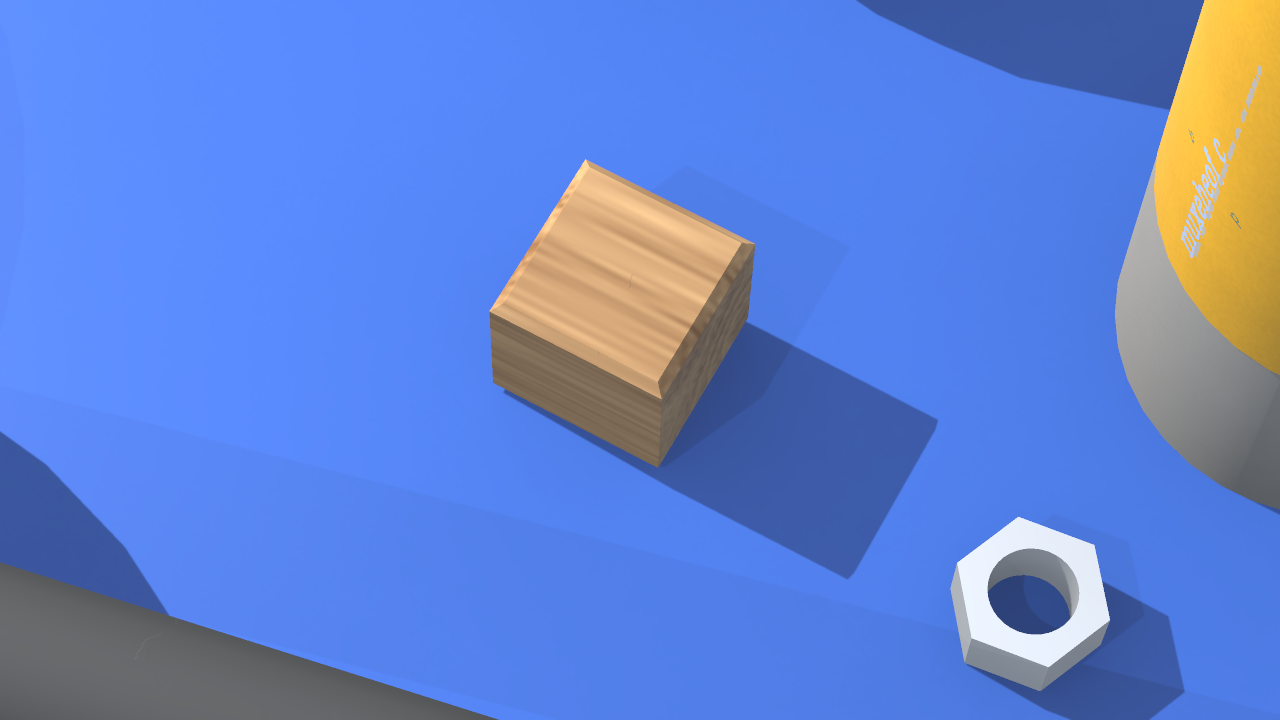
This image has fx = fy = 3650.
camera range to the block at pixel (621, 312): 49.8 centimeters
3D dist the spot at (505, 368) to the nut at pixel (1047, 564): 8.1 centimeters
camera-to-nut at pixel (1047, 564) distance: 50.6 centimeters
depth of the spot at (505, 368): 51.4 centimeters
